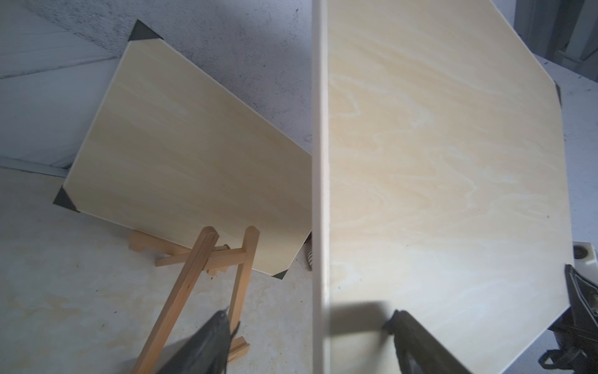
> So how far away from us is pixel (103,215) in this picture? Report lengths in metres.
0.366
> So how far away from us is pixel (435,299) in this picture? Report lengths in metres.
0.112
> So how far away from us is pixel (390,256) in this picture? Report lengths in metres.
0.098
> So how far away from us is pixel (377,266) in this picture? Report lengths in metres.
0.093
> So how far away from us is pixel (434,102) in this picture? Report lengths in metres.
0.121
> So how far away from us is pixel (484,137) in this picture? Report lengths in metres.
0.145
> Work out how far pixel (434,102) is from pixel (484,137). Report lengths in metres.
0.056
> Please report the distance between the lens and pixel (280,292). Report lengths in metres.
0.583
